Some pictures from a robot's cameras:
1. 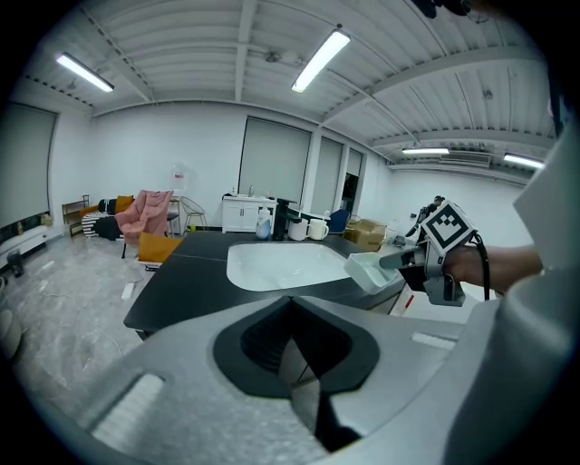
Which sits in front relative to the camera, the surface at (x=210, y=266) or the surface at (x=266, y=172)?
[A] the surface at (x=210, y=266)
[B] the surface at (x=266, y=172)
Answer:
A
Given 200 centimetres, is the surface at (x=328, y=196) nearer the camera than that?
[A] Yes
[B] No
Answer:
B
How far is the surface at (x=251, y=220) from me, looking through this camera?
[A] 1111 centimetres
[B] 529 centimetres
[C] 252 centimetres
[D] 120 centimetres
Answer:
C
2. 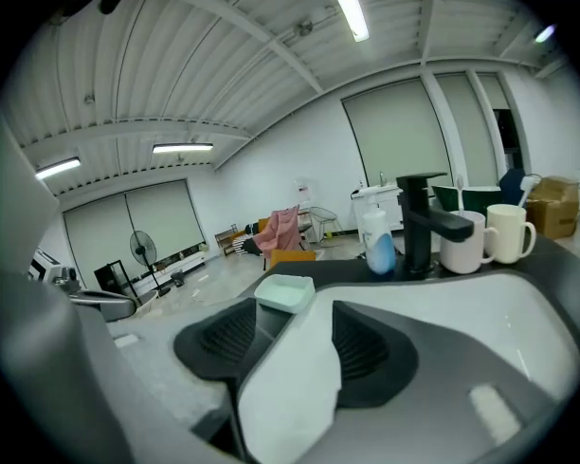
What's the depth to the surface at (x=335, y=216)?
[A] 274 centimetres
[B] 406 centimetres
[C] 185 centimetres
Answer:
A
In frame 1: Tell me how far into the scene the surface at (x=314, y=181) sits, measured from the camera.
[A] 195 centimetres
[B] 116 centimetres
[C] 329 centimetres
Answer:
C
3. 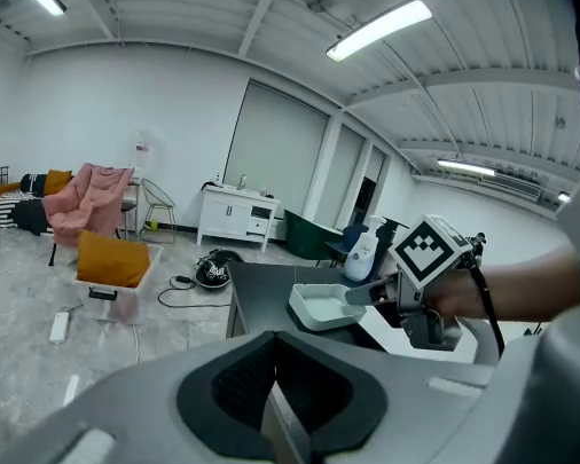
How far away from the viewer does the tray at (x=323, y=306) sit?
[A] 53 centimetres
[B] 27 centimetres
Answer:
B
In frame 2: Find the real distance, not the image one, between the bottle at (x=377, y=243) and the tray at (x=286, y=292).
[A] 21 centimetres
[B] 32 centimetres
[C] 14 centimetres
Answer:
A
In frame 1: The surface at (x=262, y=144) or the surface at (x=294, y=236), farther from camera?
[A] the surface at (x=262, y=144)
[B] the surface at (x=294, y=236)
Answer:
A
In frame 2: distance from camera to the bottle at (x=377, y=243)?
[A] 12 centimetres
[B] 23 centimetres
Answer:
B
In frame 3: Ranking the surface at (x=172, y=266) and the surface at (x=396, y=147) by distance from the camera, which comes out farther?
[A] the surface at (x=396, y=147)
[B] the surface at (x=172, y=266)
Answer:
A
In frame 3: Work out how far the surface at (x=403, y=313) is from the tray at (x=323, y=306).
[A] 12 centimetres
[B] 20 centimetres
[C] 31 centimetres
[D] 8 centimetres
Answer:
A
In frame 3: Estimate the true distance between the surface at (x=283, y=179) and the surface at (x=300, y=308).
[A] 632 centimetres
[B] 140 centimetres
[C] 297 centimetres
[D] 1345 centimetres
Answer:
C
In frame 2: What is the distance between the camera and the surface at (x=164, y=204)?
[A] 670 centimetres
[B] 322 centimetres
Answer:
B
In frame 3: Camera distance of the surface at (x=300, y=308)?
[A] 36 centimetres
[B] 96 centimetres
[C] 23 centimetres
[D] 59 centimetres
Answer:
C
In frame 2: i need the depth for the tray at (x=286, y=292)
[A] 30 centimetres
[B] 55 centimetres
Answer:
A
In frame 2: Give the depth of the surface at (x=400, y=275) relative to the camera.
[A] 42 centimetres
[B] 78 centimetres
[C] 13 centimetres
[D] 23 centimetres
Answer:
D
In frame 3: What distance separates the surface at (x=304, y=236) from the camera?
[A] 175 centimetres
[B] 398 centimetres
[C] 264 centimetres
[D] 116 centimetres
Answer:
C
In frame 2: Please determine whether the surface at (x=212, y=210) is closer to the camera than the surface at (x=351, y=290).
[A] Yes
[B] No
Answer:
B
